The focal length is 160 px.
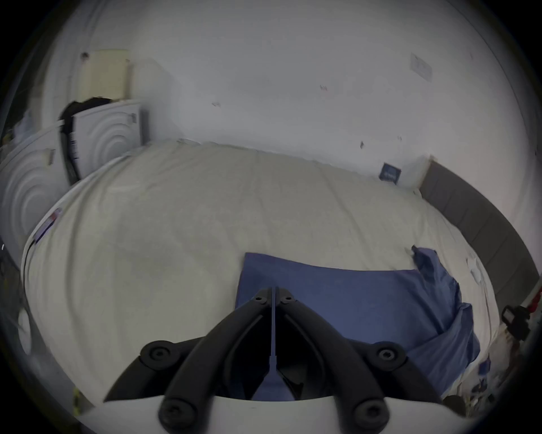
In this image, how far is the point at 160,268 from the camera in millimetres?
220

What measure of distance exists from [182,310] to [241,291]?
9.2 cm

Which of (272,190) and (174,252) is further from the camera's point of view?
(272,190)

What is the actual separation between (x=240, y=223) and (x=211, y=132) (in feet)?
2.944

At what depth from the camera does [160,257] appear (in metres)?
0.236

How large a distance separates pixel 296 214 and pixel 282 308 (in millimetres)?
331

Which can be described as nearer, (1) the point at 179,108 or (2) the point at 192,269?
(2) the point at 192,269

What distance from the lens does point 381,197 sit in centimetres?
63.0

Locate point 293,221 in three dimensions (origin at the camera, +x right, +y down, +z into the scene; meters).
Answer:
(0.051, 0.008, 0.376)

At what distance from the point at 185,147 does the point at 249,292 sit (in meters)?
0.833

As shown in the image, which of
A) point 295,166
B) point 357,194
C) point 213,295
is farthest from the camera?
point 295,166

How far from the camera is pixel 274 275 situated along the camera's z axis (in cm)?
24.9

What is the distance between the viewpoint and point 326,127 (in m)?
0.846

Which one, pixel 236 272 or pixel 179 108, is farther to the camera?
pixel 179 108

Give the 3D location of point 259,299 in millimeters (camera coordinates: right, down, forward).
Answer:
(-8, 51, 93)

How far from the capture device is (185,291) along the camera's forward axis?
0.203 meters

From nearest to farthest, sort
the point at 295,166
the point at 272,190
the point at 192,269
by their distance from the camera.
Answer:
the point at 192,269, the point at 272,190, the point at 295,166

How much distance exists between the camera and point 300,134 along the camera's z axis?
89.3cm

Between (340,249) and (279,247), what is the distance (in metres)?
0.138

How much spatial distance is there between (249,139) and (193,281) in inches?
36.91

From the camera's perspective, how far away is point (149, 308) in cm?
16.6

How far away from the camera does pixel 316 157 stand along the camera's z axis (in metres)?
0.962

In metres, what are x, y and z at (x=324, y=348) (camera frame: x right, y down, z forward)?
(0.021, 0.051, 0.047)
